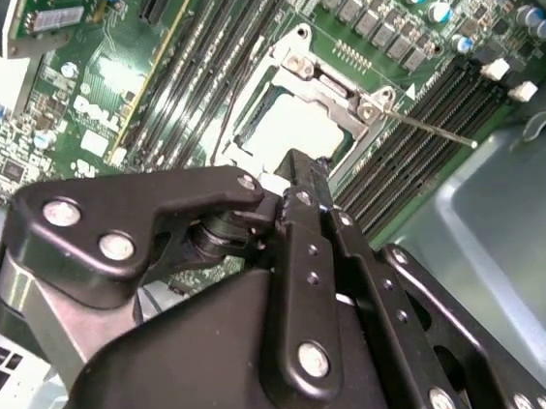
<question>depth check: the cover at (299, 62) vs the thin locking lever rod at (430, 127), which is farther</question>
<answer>cover</answer>
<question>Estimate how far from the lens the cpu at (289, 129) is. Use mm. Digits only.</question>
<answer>206</answer>
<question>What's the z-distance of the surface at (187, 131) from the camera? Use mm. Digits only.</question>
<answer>215</answer>
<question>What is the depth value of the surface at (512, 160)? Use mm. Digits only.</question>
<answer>198</answer>
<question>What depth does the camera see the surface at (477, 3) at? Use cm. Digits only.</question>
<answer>18.0</answer>
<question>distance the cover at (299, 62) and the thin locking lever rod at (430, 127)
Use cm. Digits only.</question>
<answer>7.2</answer>
